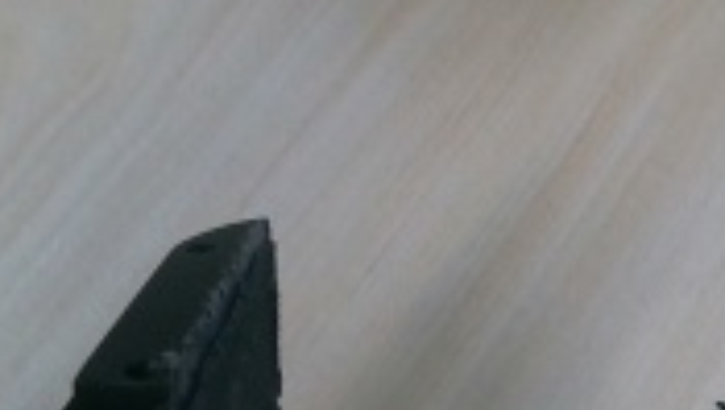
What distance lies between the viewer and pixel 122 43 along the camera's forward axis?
0.626 feet

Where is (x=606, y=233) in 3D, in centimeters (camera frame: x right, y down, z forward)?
(5.0, 0.6, 18.0)

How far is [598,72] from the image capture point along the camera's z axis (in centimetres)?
19.2

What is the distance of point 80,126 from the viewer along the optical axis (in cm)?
18.5

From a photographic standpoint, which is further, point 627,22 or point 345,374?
point 627,22

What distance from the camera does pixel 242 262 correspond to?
0.092 meters

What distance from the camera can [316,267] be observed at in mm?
176

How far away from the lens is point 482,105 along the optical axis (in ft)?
0.619

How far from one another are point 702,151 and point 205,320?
13.9cm

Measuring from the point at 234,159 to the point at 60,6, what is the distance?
0.050 meters

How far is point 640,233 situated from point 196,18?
10.3 centimetres

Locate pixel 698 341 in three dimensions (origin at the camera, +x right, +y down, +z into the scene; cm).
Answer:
(6.7, 2.7, 17.3)

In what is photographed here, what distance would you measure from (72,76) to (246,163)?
0.132ft

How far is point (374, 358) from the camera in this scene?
0.171m

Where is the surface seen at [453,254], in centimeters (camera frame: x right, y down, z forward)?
(1.8, 1.0, 17.8)

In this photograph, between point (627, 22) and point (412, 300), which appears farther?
point (627, 22)

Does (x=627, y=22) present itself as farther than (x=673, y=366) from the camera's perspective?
Yes

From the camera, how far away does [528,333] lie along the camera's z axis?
0.568 feet

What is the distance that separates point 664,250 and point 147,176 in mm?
105

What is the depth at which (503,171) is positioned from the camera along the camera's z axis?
0.604 feet

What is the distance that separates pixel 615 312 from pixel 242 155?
8.1cm
